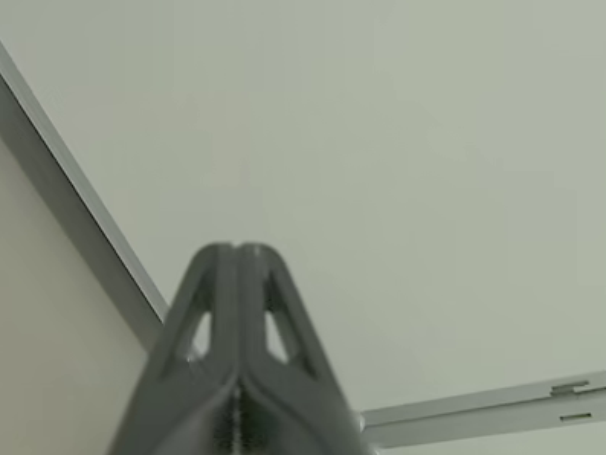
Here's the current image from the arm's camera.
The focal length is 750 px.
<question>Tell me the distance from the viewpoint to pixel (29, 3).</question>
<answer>726 millimeters</answer>
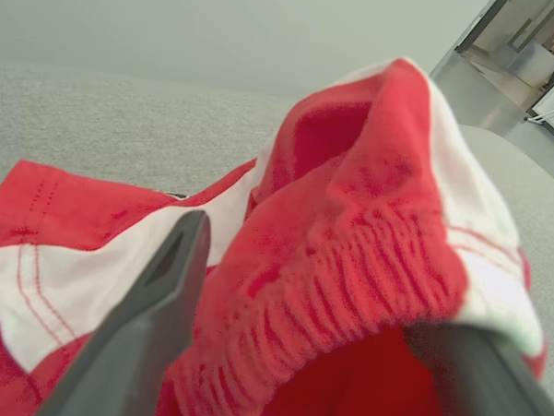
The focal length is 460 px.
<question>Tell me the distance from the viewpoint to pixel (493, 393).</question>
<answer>64 millimeters</answer>
